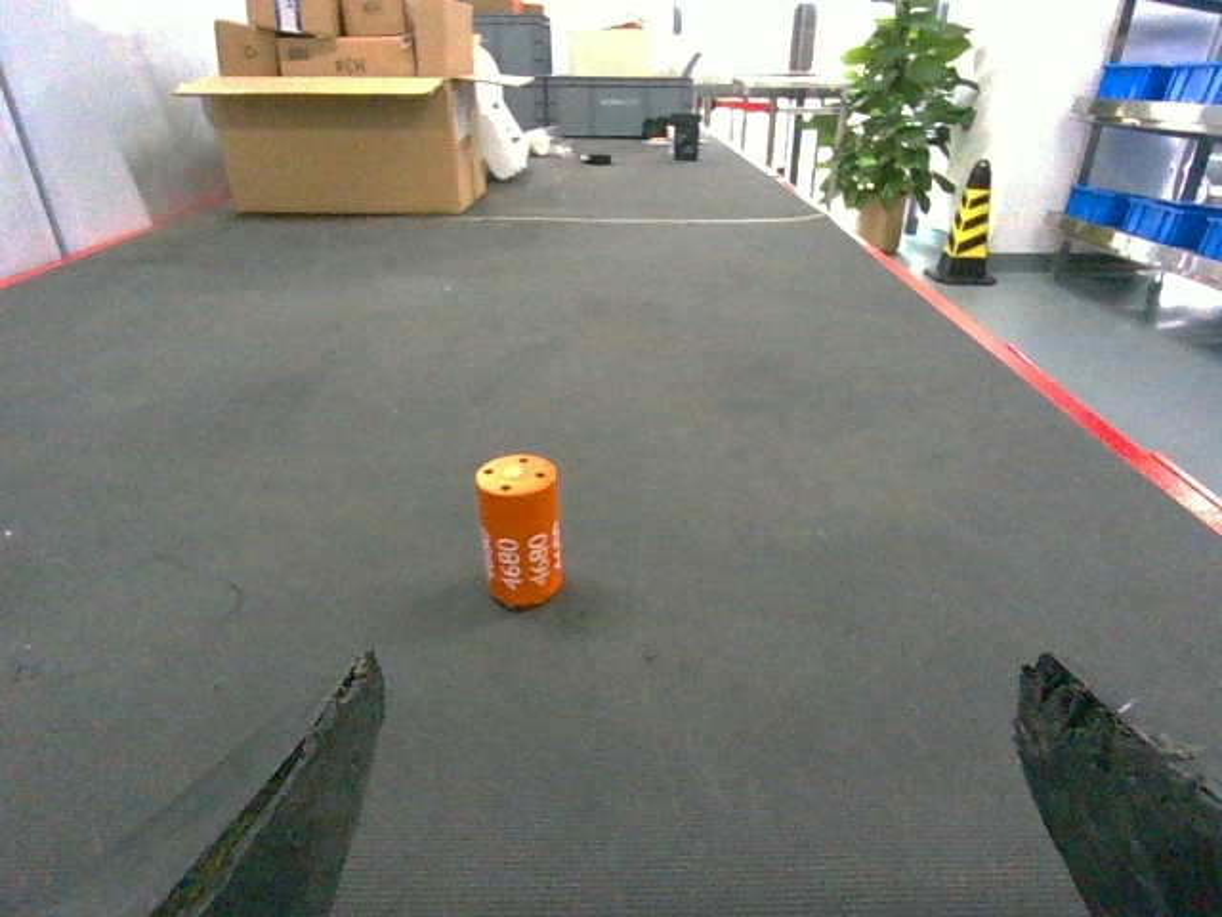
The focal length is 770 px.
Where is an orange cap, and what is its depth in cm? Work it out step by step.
Pixel: (518, 530)
Endpoints: (513, 456), (532, 607)
Apparent span = sqrt((532 - 513)**2 + (607 - 456)**2) = 152 px
Physical span ~ 8.7 cm
Distance from the camera = focal length * physical span / apparent span = 770 * 8.7 / 152 = 44.1 cm
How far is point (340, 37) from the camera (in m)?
1.435
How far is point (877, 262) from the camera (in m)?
1.168
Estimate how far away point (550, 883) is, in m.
0.301
